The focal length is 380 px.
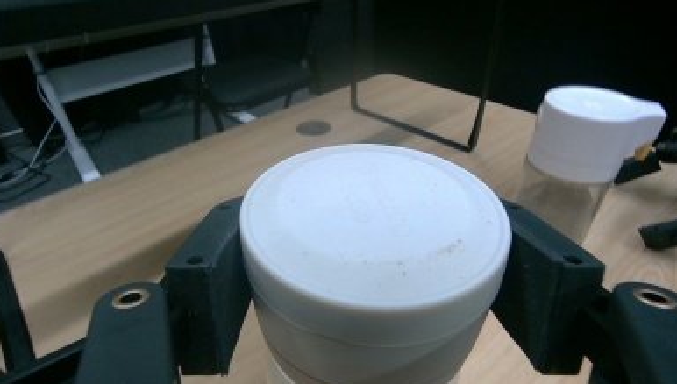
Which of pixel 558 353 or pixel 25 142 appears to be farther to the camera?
pixel 25 142

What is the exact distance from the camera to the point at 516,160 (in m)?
0.492

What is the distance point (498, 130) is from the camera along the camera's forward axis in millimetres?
562

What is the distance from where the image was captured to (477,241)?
0.242 ft

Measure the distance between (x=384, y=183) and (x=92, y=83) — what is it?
7.171 feet

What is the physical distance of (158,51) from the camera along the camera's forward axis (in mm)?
2013

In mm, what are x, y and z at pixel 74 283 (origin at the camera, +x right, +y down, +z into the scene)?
(-230, 79, 325)

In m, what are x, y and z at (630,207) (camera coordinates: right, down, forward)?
(0.315, 0.017, 0.413)

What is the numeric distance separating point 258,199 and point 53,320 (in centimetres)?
31.0

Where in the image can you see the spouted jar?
(586,149)

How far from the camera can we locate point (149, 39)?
2086 mm

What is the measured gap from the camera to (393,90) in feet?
2.289

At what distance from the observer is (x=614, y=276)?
33.7 centimetres

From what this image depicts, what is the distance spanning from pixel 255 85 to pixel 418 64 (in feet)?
1.747

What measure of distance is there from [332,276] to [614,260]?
38.7 centimetres

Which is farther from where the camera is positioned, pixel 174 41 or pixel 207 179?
pixel 174 41

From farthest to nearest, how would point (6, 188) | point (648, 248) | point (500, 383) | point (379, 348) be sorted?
1. point (6, 188)
2. point (648, 248)
3. point (500, 383)
4. point (379, 348)

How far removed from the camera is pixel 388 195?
0.280 feet
